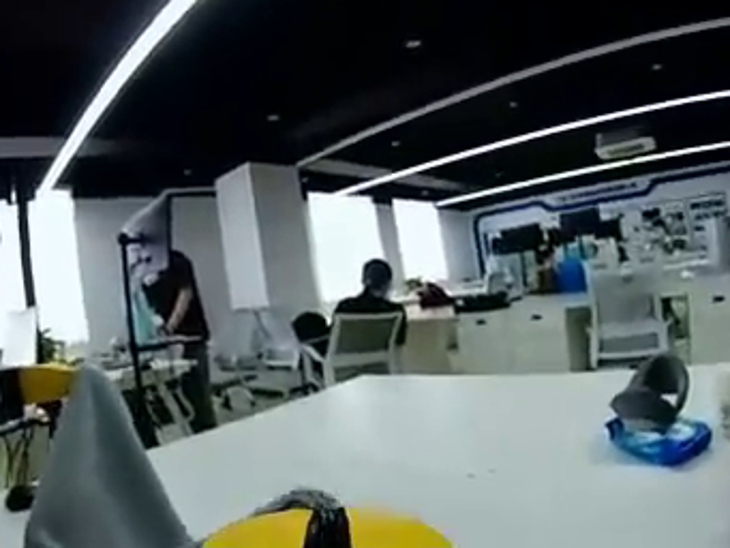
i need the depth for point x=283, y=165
Approximately 5.07 m
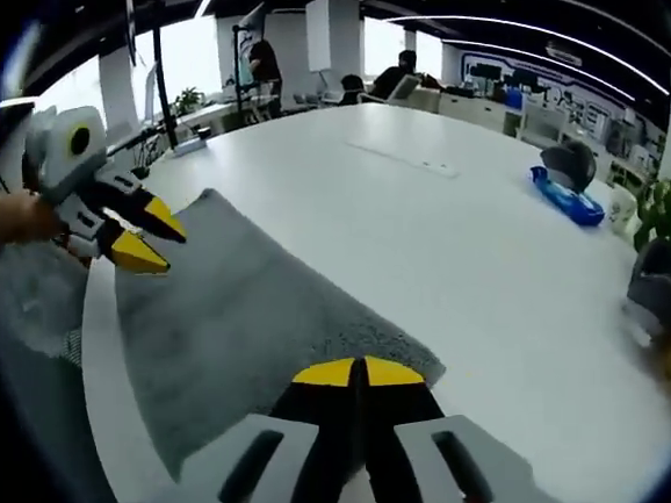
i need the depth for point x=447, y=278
Approximately 0.20 m
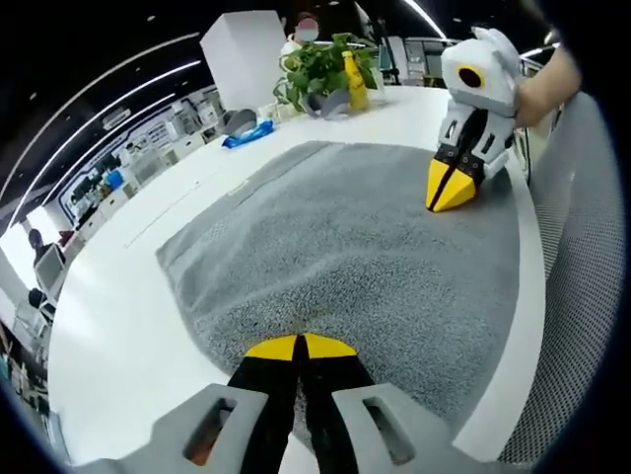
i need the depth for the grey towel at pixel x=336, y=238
Approximately 0.18 m
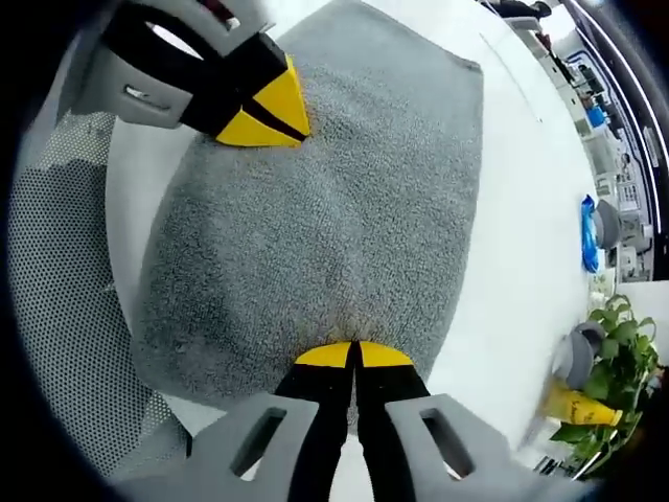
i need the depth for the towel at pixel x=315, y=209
Approximately 0.11 m
